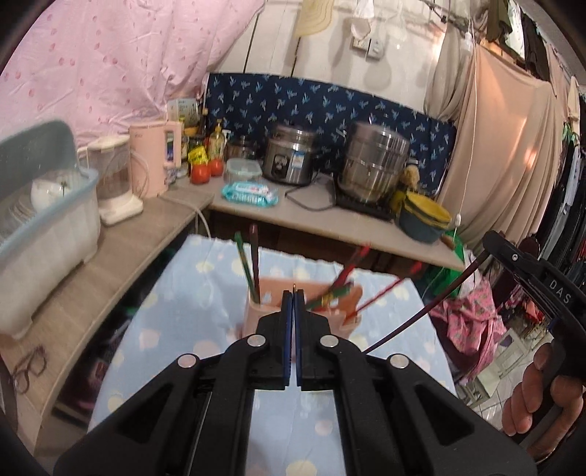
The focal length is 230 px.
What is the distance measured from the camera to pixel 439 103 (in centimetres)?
91.9

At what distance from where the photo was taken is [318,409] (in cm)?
28.7

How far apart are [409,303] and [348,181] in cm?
55.8

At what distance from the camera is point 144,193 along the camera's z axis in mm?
604

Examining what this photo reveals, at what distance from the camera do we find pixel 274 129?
91.6cm

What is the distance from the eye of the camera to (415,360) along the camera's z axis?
0.395 m

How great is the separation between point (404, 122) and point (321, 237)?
81.2 centimetres

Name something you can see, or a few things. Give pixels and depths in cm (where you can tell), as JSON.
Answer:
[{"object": "table", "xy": [176, 315], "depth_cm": 37.1}, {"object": "navy patterned cloth", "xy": [330, 106], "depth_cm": 102.3}, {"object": "pink curtain", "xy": [110, 66]}, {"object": "L-shaped counter", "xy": [330, 216], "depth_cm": 84.1}]

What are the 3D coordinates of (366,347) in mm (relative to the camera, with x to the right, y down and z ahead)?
(152, 229, 414)

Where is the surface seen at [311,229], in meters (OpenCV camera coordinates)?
(0.059, -0.026, 0.742)

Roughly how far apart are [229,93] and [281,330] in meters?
1.327

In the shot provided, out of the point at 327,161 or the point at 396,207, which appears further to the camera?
the point at 327,161

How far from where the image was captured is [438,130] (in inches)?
37.72

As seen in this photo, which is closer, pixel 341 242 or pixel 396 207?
pixel 341 242

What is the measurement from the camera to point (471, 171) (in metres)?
0.906

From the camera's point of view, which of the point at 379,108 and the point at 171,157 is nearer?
the point at 171,157

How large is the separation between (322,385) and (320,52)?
1.410m

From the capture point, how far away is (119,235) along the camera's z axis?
448 mm
